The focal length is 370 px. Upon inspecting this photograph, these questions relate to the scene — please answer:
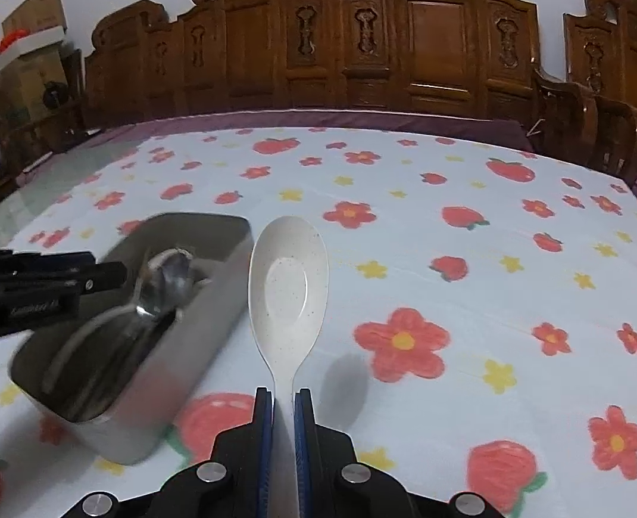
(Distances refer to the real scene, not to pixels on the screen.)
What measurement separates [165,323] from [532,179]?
512mm

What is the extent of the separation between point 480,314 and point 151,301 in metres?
0.257

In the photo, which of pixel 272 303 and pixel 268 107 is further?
pixel 268 107

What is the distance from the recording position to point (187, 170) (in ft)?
1.865

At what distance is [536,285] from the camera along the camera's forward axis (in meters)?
0.291

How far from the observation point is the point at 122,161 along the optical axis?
68.8 cm

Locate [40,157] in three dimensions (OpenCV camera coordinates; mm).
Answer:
(-1347, -565, 1390)

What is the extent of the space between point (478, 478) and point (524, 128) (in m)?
1.171

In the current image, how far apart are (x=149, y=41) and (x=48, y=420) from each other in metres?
1.747

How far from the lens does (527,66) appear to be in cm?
95.1

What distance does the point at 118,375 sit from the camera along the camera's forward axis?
0.238 metres

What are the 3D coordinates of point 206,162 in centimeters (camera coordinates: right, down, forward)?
(-18.4, -16.7, 58.5)

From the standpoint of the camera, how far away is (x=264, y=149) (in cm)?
59.8

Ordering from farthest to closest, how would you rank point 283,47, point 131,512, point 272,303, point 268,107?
point 268,107
point 283,47
point 272,303
point 131,512

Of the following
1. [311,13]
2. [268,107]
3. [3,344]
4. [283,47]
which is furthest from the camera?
[268,107]

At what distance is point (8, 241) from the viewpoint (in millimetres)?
479

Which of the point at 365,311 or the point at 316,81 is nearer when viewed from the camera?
the point at 365,311

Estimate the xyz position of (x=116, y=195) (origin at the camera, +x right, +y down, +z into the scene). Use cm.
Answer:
(-32.5, -11.3, 53.1)

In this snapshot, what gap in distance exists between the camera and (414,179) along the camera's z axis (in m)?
0.465

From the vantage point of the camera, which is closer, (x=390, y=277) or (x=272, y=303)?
(x=272, y=303)

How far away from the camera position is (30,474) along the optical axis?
6.53 inches

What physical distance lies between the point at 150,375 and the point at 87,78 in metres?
2.107

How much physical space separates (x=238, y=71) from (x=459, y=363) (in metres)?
1.424
